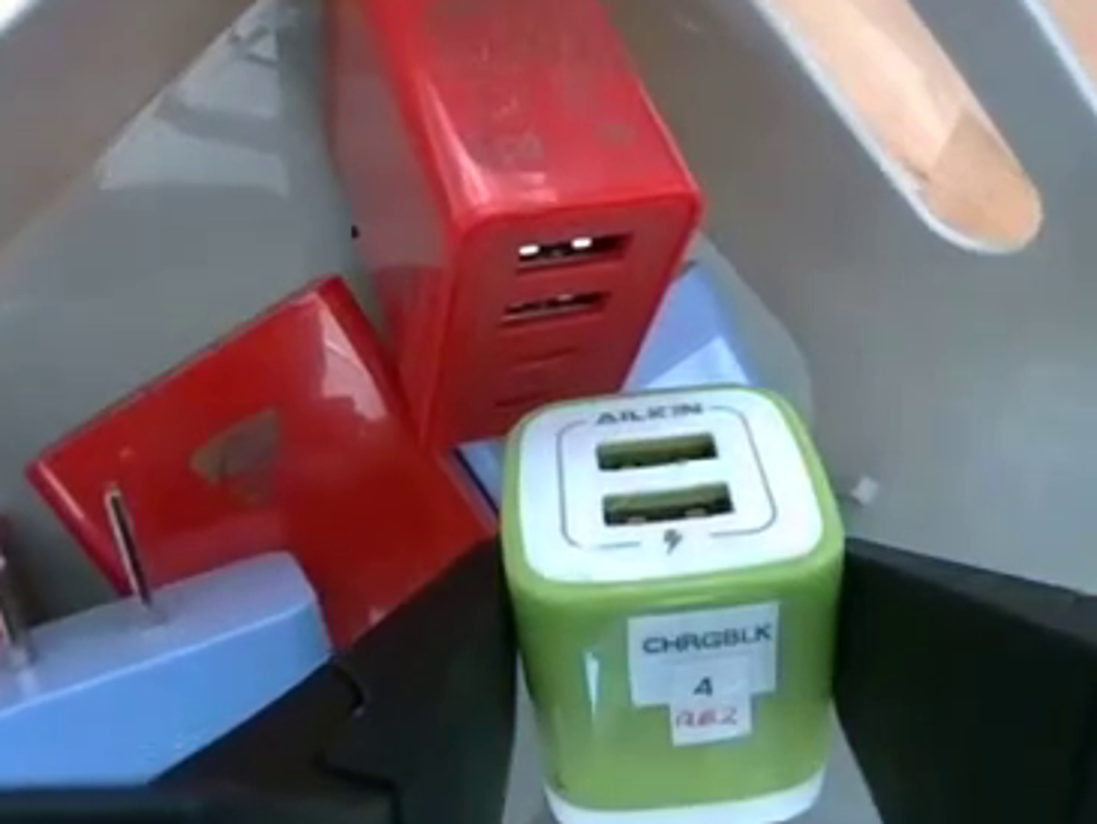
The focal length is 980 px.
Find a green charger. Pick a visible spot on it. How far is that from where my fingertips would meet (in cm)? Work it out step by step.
Where the fingertips would meet: at (682, 584), depth ≈ 10.9 cm
Green charger: at (665, 605), depth ≈ 8.9 cm
Ahead = object depth - fingertip depth = 8.9 - 10.9 = -2.0 cm
Right of the fingertips ≈ -0.3 cm
Down from the fingertips ≈ -0.1 cm
Straight-line distance = sqrt(ahead^2 + right^2 + down^2) = sqrt((-2.0)^2 + (-0.3)^2 + (-0.1)^2) = 2.0 cm
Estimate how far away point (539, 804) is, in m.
0.173
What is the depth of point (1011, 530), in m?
0.140
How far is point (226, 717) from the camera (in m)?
0.098
